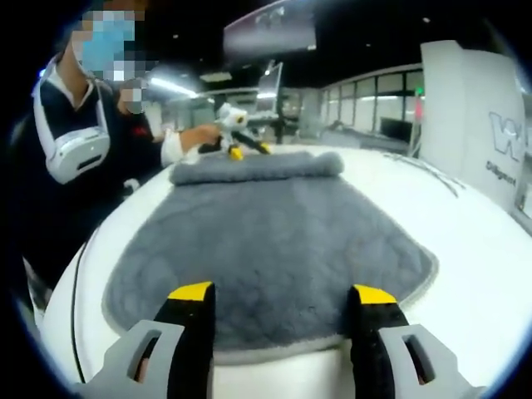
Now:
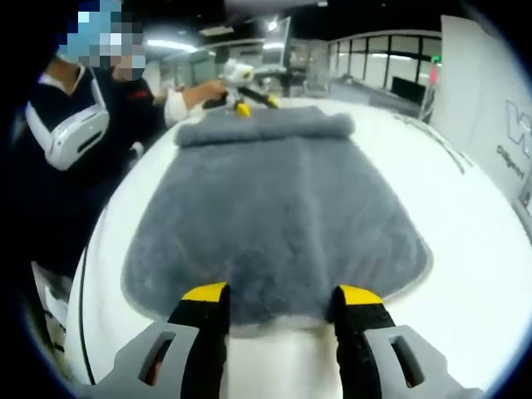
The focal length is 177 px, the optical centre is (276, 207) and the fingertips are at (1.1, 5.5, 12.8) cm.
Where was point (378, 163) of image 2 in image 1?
[370, 196]
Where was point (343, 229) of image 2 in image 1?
[342, 252]
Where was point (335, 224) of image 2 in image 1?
[333, 247]
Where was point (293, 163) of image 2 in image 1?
[285, 199]
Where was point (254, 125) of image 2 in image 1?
[247, 167]
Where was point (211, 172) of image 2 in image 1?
[204, 208]
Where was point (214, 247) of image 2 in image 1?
[205, 273]
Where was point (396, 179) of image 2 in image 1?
[392, 207]
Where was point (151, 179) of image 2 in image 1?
[143, 211]
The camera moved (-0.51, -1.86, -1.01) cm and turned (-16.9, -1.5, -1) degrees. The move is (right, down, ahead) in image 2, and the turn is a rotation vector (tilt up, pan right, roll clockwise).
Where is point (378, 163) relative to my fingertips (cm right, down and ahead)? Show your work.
Match in image 1: (370, 196)
Lens distortion: too large to triangulate
Depth by eye: about 25.6 cm
Right of the camera: about 17.2 cm
Down from the camera: about -7.4 cm
From the fingertips = (right, down, depth) - fingertips = (17.2, -7.4, 25.6) - (1.1, 5.5, 12.8) = (16.1, -12.9, 12.8) cm
Between the fingers? no
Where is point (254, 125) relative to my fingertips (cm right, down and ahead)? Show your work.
Match in image 1: (247, 167)
Lens distortion: too large to triangulate
Depth by eye: about 29.6 cm
Right of the camera: about -4.0 cm
Down from the camera: about -14.8 cm
From the fingertips = (right, down, depth) - fingertips = (-4.0, -14.8, 29.6) - (1.1, 5.5, 12.8) = (-5.1, -20.3, 16.8) cm
Between the fingers? no
